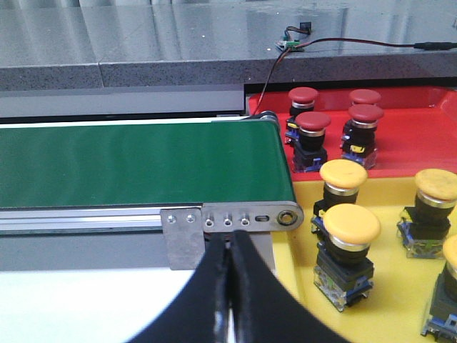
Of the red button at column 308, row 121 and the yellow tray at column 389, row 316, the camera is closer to the yellow tray.
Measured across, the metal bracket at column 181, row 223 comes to 0.03 m.
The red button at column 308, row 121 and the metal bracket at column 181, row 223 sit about 0.19 m from each other.
